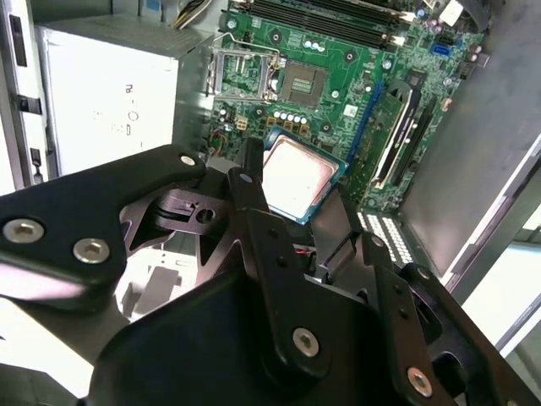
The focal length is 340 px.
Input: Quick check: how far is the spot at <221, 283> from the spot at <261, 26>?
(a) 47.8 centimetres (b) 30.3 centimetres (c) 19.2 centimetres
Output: (b) 30.3 centimetres
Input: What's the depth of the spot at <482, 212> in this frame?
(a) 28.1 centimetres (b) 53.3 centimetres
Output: (a) 28.1 centimetres
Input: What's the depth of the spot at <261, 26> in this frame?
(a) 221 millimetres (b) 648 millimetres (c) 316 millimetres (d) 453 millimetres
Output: (c) 316 millimetres
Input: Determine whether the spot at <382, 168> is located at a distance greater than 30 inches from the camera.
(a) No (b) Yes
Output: (a) No
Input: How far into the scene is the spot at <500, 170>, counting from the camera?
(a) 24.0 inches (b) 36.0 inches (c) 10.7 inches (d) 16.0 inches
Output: (c) 10.7 inches
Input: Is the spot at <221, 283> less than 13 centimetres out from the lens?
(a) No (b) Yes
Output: (b) Yes
